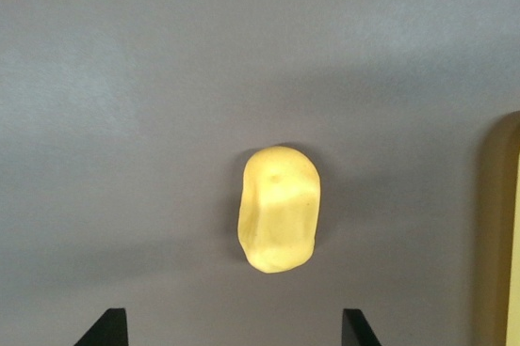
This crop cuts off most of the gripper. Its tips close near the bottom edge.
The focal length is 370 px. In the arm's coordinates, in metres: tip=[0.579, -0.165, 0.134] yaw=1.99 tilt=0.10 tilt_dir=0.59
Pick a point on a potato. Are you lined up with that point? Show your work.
Potato: at (279, 210)
Where the gripper would land: (241, 254)
Error right in the image ≈ 0.027 m
Error up in the image ≈ 0.035 m
Image right, in the arm's axes = (cos(yaw), sin(yaw)) = (cos(1.99), sin(1.99)) = (-0.407, 0.913)
Image up, in the arm's axes = (-sin(yaw), cos(yaw)) = (-0.913, -0.407)
Move = error right × image right + error up × image up = 0.027 × (-0.407, 0.913) + 0.035 × (-0.913, -0.407) = (-0.043, 0.010) m
New position = tip + move = (0.579, -0.165) + (-0.043, 0.010) = (0.536, -0.155) m
Distance to move = √((-0.043)² + 0.010²) = 0.044 m
Lined up (within 0.02 m)? 0.044 ≥ 0.02, so no
